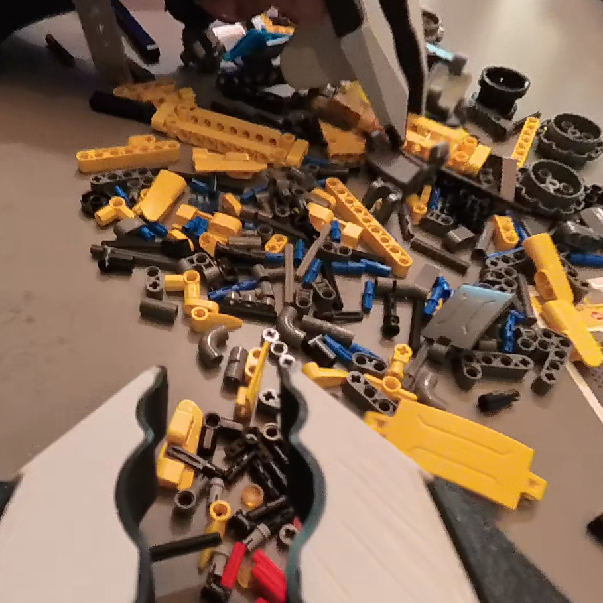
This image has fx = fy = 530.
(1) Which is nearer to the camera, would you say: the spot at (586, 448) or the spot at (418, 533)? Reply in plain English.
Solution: Going with the spot at (418, 533).
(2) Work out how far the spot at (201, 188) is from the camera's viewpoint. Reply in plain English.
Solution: Approximately 296 millimeters.
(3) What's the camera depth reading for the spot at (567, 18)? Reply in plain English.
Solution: The spot at (567, 18) sits about 529 millimeters away.
